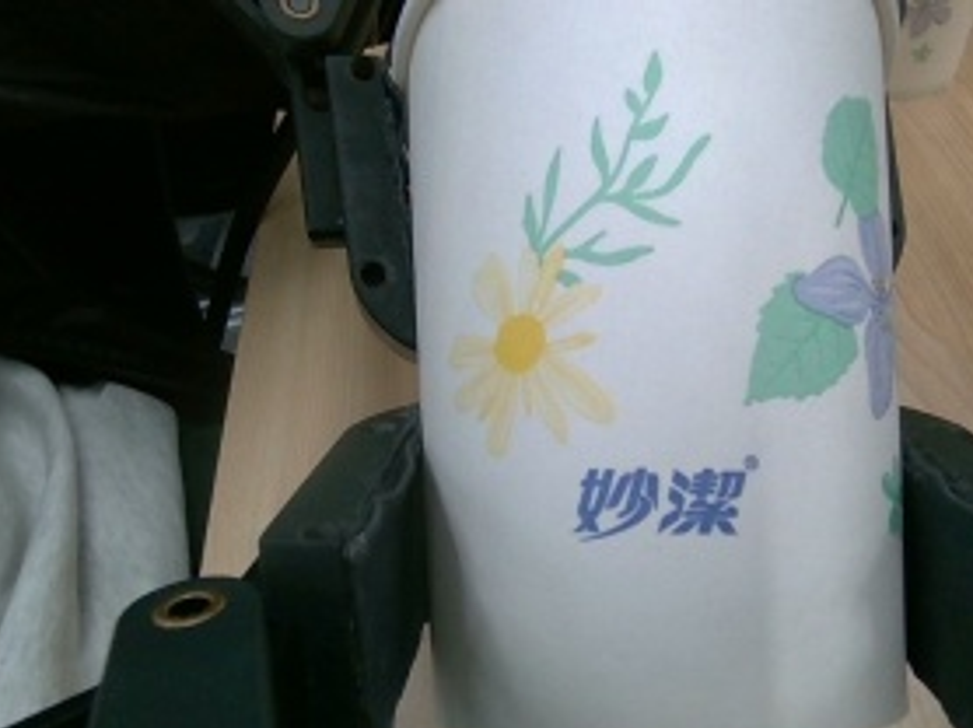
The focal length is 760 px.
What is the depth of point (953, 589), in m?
0.08
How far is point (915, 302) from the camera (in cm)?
26.7
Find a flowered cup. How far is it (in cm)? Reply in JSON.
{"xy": [652, 218], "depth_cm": 7.4}
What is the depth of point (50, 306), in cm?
32.6
